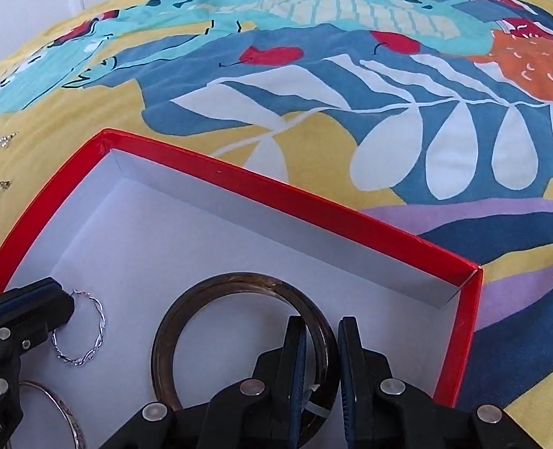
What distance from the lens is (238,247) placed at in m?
0.143

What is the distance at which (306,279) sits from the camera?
0.130 metres

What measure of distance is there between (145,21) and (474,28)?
0.537m

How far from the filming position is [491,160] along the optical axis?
16.5 centimetres

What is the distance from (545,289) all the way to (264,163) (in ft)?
0.526

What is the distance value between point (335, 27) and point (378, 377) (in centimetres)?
36.5

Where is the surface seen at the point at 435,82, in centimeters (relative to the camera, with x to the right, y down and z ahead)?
(13.3, -12.7, 23.0)

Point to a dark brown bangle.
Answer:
(192, 301)

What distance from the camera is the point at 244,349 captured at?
0.116m

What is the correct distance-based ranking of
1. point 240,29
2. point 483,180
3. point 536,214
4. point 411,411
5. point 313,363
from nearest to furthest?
point 411,411 → point 313,363 → point 536,214 → point 483,180 → point 240,29

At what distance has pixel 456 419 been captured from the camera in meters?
0.057

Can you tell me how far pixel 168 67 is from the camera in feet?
0.886

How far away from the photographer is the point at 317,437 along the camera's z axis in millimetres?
94

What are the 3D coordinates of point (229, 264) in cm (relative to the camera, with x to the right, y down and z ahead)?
(-2.1, 1.7, 13.8)

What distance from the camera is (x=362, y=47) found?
0.899 ft

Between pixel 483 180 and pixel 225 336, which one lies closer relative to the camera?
pixel 225 336

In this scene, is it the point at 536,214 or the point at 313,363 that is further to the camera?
the point at 536,214

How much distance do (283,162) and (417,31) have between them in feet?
1.064
